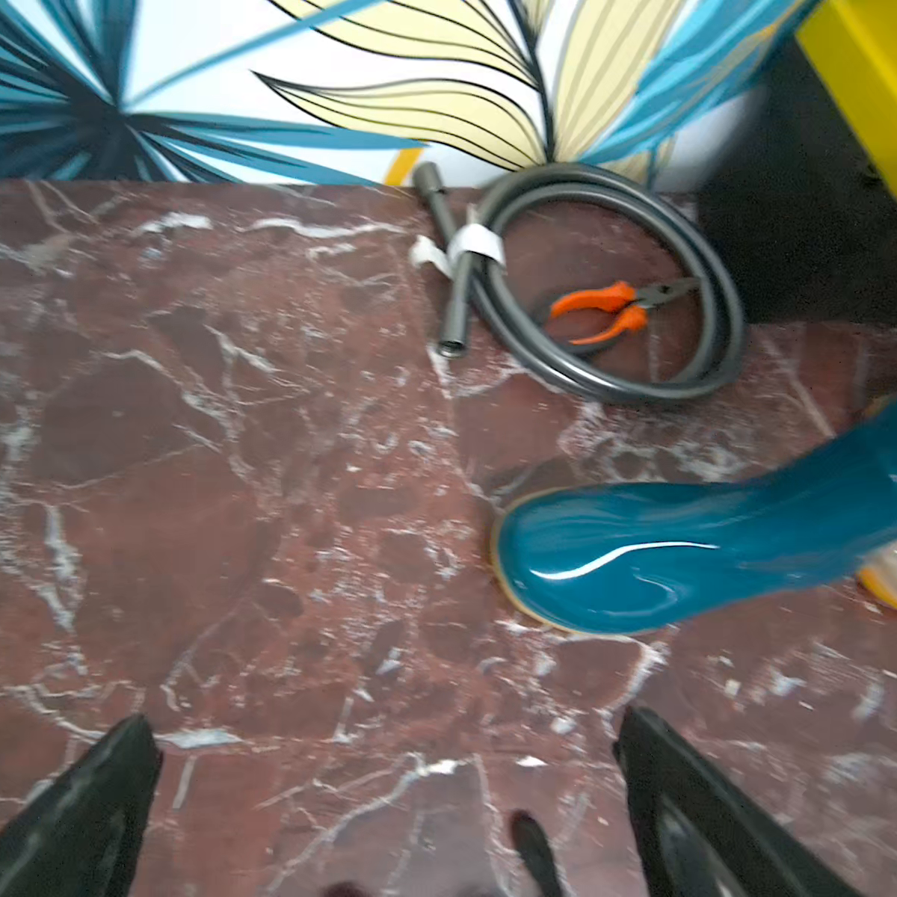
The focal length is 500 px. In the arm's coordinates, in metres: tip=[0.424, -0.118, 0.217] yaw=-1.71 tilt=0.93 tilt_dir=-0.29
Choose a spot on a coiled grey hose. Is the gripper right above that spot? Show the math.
Coiled grey hose: pixel (602, 312)
Spot straight below the gripper: (313, 711)
Offset right in the picture: about 0.218 m
Offset up in the picture: about 0.272 m
Picture right, in the arm's axes = (cos(yaw), sin(yaw)) = (cos(-1.71), sin(-1.71)) = (-0.139, -0.990)
Picture up, in the arm's axes = (-sin(yaw), cos(yaw)) = (0.990, -0.139)
Move = offset right * picture right + offset up * picture up = 0.218 * (-0.139, -0.990) + 0.272 * (0.990, -0.139) = (0.239, -0.254) m
Goal = tip + move = (0.424, -0.118) + (0.239, -0.254) = (0.663, -0.372) m
Length of the move = sqrt(0.239^2 + (-0.254)^2) = 0.349 m
Lined up (within 0.02 m)? 0.349 >= 0.02, so no
